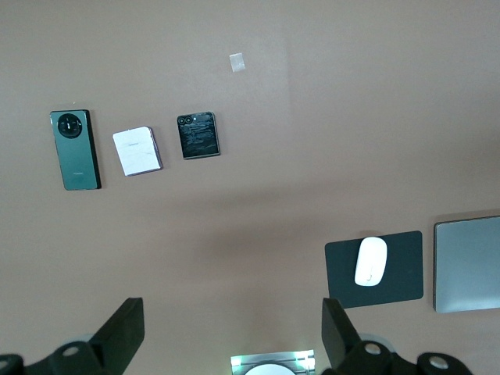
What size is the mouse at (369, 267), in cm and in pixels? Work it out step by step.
Physical size ≈ 11.2 cm
Endpoints: (367, 286), (375, 236)
Size in pixels = √((375 - 367)² + (286 - 236)²) = 51 px
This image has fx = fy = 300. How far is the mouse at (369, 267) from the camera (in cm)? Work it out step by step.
Distance = focal length × physical size / size in pixels = 300 × 11.2 / 51 = 65.9 cm
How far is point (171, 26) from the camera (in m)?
0.55
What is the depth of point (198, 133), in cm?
58.8
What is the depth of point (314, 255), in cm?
64.7
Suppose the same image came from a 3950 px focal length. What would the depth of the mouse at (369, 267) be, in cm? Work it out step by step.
Distance = focal length × physical size / size in pixels = 3950 × 11.2 / 51 = 867.5 cm
